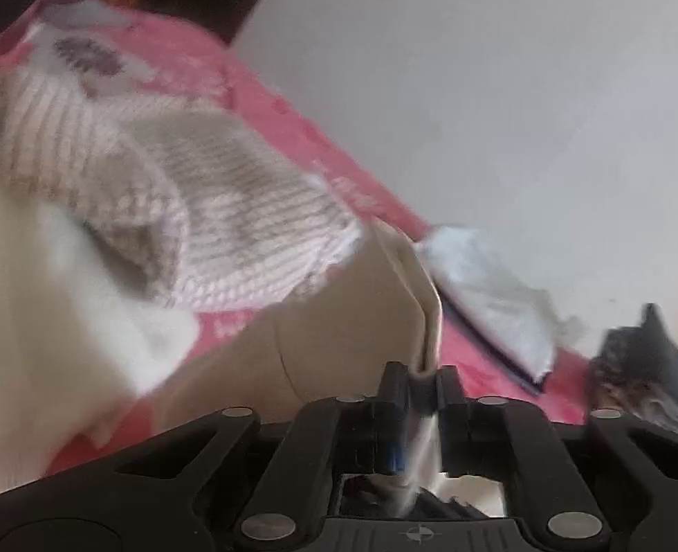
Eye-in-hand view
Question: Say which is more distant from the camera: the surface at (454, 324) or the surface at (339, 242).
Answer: The surface at (454, 324).

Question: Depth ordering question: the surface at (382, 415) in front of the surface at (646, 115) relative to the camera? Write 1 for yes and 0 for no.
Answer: 1

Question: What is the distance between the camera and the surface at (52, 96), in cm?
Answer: Roughly 29.4 cm from the viewpoint.

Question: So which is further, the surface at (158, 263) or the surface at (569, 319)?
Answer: The surface at (569, 319), it's more distant.

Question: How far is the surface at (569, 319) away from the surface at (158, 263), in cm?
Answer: Just about 158.1 cm.

